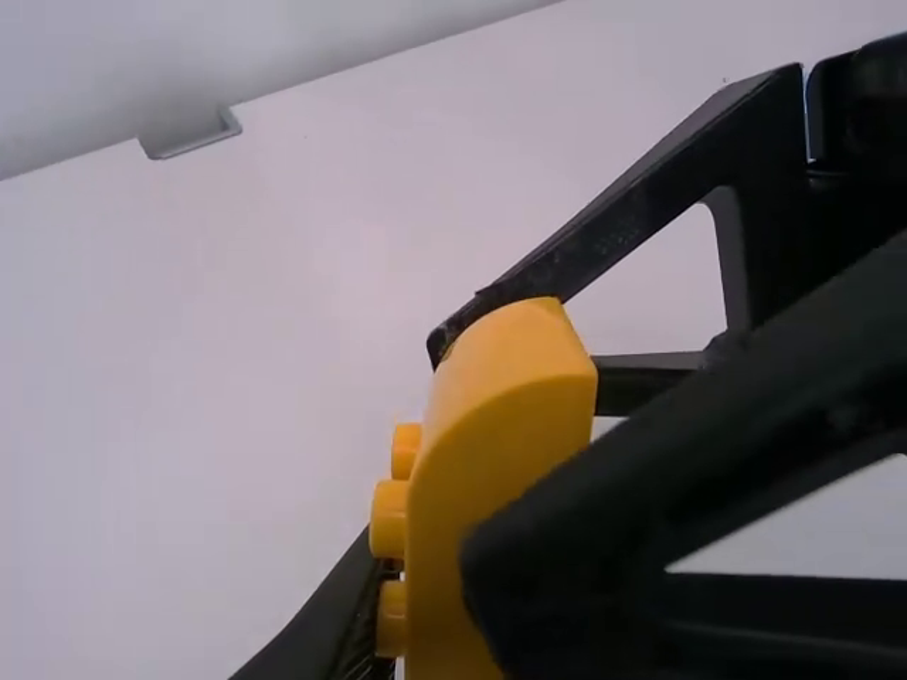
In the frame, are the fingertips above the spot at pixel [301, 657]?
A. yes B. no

A

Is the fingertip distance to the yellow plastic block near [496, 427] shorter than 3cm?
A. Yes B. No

B

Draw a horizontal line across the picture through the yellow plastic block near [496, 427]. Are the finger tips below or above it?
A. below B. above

A

